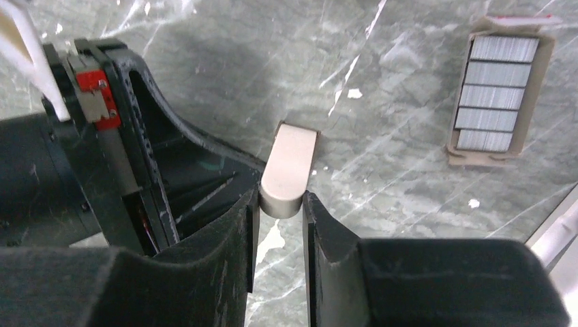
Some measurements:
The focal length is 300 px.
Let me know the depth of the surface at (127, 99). Seen from the camera, the surface at (127, 99) lies at a depth of 103 mm.
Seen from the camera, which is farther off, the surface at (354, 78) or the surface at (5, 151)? Depth comparison of the surface at (354, 78) and the surface at (5, 151): the farther is the surface at (354, 78).
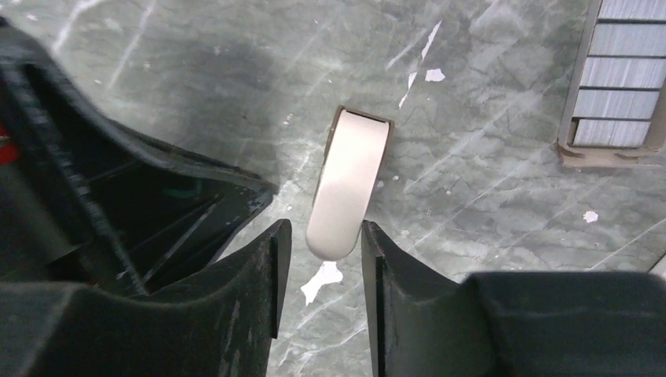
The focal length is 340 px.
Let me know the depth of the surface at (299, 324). Seen from the camera, the surface at (299, 324) lies at a depth of 221 mm.
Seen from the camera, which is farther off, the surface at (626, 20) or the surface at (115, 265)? Depth comparison of the surface at (626, 20) and the surface at (115, 265): the farther is the surface at (626, 20).
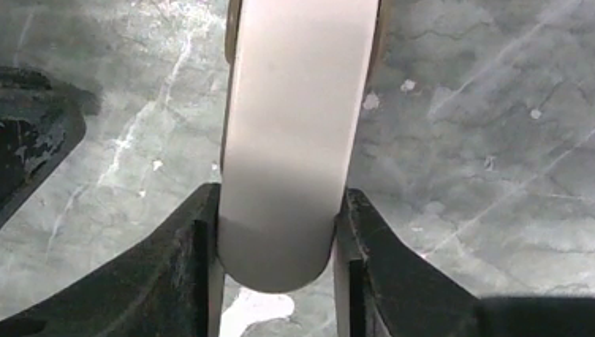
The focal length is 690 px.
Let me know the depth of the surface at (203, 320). Seen from the camera, the surface at (203, 320) lies at a depth of 125 mm.
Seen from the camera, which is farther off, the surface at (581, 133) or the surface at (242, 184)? Depth comparison of the surface at (581, 133) and the surface at (242, 184): the farther is the surface at (581, 133).
